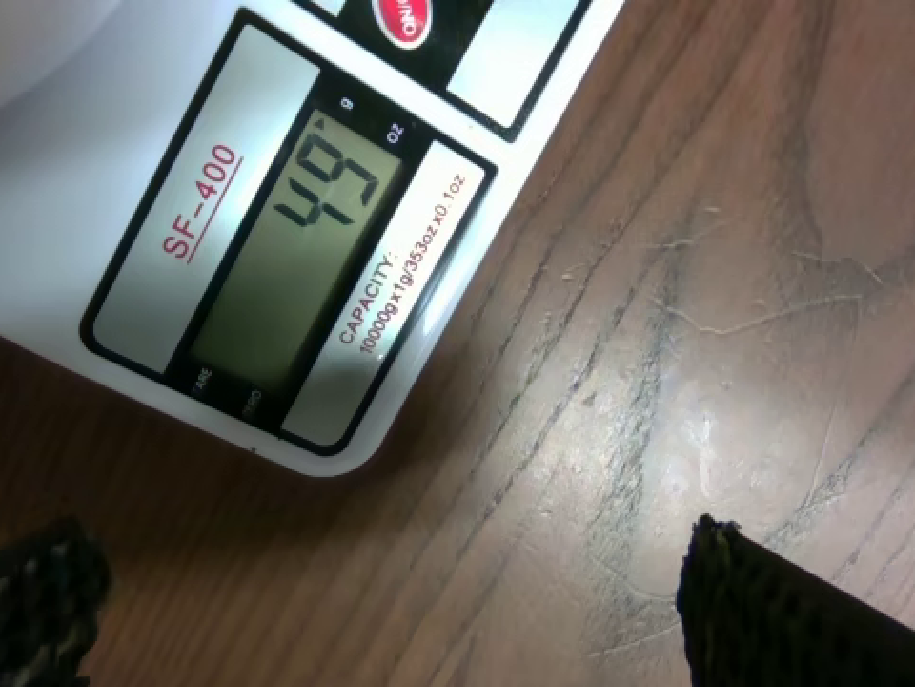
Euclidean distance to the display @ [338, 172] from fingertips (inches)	2.9
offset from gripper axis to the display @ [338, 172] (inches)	left: 0.4 and up: 1.9
